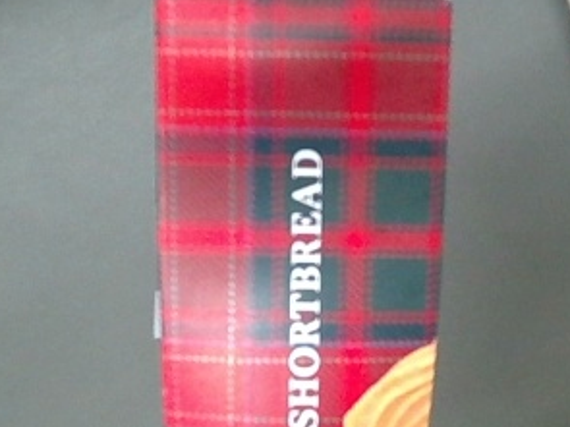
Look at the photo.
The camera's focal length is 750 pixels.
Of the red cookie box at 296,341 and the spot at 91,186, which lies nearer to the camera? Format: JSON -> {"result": "red cookie box at 296,341"}
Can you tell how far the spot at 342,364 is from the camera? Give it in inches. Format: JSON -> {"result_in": 4.3}
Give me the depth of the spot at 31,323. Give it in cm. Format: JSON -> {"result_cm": 57.0}
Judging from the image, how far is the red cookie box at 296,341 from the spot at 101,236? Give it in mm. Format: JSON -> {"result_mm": 467}
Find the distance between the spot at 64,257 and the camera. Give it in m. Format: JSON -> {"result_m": 0.559}
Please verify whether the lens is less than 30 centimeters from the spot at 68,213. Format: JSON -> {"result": false}
